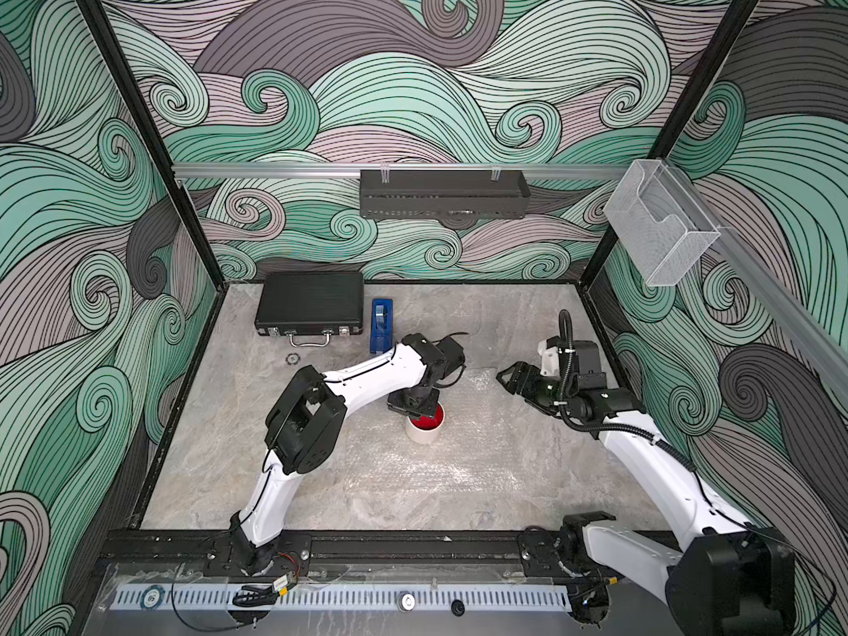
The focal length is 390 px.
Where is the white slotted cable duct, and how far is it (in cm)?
(294, 598), 70.8 cm
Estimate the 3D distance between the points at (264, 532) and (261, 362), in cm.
49.9
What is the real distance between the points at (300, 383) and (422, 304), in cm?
70.6
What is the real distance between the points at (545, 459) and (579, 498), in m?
0.10
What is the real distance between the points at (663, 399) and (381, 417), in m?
0.69
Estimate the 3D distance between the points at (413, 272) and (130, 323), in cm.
78.7
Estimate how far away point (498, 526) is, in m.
0.79
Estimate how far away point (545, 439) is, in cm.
90.8
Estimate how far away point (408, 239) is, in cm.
116.3
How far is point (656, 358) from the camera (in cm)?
96.8
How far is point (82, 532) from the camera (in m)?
0.72
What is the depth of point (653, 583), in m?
0.50
